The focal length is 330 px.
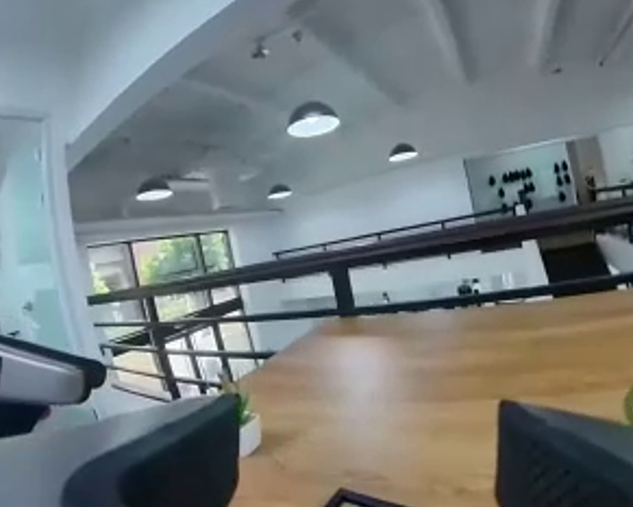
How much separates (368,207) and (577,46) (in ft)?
14.825

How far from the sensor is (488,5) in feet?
9.723

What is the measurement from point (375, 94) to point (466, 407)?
203.81 inches

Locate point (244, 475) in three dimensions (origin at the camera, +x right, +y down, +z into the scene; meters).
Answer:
(-0.100, 0.289, 0.386)

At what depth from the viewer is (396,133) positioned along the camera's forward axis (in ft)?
18.466

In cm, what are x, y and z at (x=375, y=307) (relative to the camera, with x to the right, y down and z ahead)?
(20.1, 18.9, 111.6)

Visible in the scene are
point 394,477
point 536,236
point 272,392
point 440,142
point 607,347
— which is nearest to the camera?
point 394,477

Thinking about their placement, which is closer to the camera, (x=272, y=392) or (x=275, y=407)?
(x=275, y=407)

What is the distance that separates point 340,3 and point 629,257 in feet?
15.200

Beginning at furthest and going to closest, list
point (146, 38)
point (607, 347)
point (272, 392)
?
point (146, 38) → point (272, 392) → point (607, 347)

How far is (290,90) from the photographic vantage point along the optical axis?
4352 millimetres

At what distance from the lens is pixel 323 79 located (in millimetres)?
4222

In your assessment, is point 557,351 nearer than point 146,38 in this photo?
Yes

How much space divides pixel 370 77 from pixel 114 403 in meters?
4.809

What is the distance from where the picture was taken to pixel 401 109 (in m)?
5.420

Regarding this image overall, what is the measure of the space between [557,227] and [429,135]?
526.4 cm

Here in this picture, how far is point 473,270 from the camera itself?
5175 mm

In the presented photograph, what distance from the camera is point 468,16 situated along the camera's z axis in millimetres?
3198

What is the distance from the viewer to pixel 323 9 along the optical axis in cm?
299.0

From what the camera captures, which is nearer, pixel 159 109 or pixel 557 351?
pixel 557 351

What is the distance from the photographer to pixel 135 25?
64.72 inches

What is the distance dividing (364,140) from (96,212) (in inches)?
181.21

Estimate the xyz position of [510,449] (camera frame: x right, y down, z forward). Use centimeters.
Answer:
(4.8, 5.1, 6.9)
